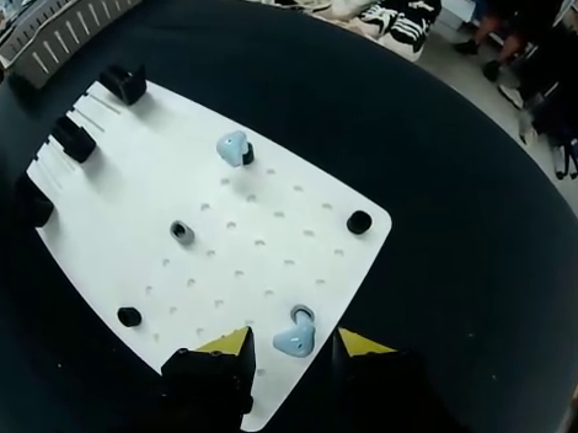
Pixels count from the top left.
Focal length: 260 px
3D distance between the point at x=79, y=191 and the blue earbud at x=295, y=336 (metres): 0.184
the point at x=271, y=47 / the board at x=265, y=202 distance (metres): 0.161
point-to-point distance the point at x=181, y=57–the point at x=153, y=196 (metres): 0.152
